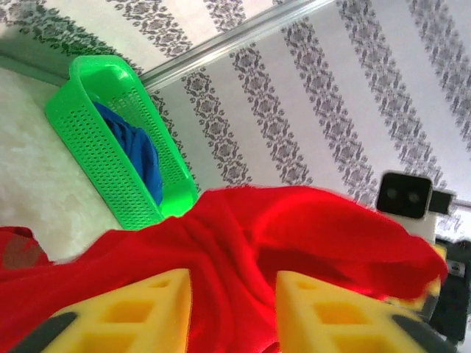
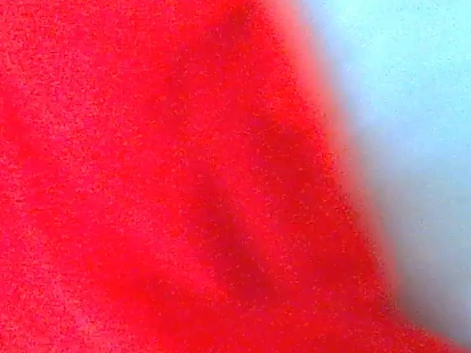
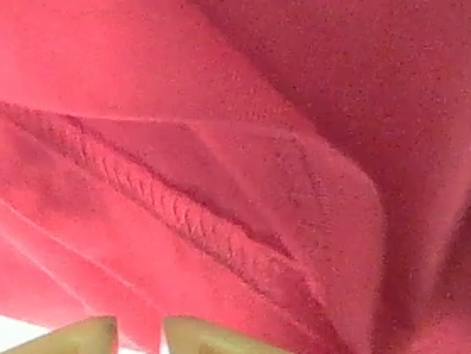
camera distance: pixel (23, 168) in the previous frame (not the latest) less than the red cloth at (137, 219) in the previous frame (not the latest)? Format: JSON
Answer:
{"answer": false}
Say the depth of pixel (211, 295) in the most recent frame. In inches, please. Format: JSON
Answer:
{"answer_in": 4.8}
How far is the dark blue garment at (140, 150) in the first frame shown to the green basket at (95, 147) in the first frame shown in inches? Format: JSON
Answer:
{"answer_in": 4.1}
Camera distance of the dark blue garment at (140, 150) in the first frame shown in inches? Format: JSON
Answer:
{"answer_in": 21.8}
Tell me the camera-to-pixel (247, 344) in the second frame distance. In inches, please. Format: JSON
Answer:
{"answer_in": 4.2}
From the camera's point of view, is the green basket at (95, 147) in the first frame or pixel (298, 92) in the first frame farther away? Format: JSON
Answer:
{"answer": "pixel (298, 92) in the first frame"}
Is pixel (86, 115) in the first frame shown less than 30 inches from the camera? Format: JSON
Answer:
{"answer": true}
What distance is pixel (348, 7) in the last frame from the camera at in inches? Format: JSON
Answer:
{"answer_in": 4.1}
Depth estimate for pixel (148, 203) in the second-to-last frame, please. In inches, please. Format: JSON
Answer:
{"answer_in": 4.7}
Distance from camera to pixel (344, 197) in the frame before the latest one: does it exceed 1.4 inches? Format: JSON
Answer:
{"answer": true}
